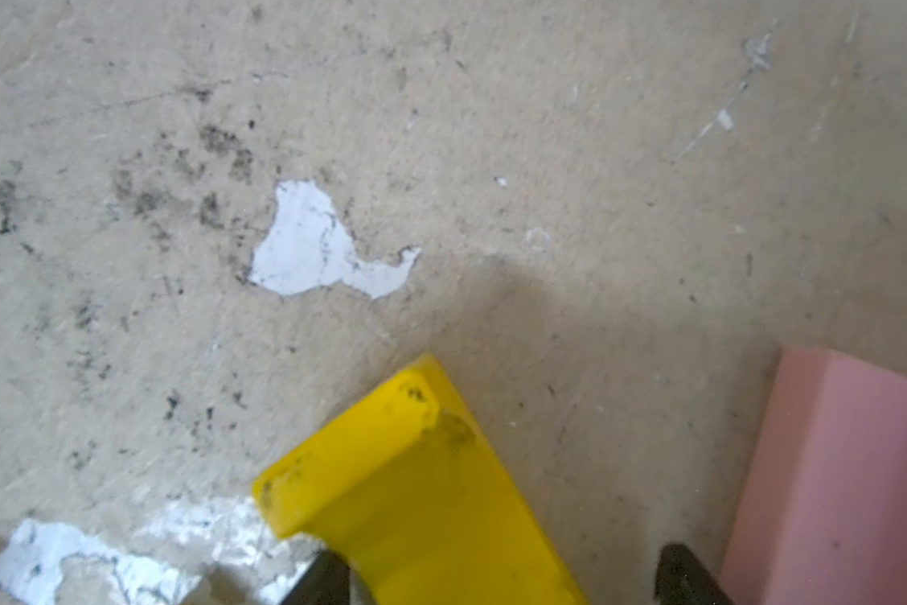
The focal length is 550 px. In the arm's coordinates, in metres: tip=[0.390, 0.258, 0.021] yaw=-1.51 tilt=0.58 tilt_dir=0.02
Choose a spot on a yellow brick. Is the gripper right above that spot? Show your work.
Yellow brick: at (398, 483)
Where the gripper would land: (495, 581)
Error right in the image ≈ -0.015 m
Error up in the image ≈ 0.019 m
Image right, in the arm's axes = (cos(yaw), sin(yaw)) = (cos(-1.51), sin(-1.51)) = (0.061, -0.998)
Image up, in the arm's axes = (-sin(yaw), cos(yaw)) = (0.998, 0.061)
Move = error right × image right + error up × image up = -0.015 × (0.061, -0.998) + 0.019 × (0.998, 0.061) = (0.018, 0.016) m
New position = tip + move = (0.390, 0.258) + (0.018, 0.016) = (0.408, 0.274) m
Distance to move = √(0.018² + 0.016²) = 0.024 m
Lined up (within 0.02 m)? 0.024 ≥ 0.02, so no
